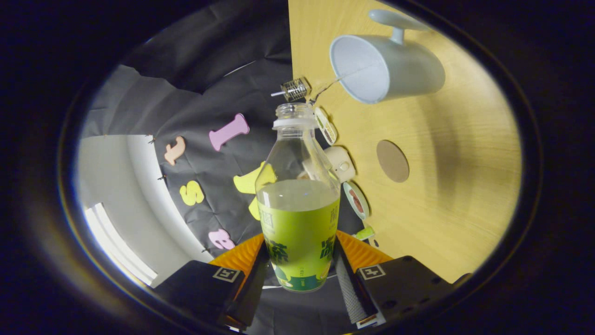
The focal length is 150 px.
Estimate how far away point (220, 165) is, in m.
0.880
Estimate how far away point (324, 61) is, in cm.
31.7
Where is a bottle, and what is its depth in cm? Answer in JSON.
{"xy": [298, 185], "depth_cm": 8.7}
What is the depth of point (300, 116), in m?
0.096
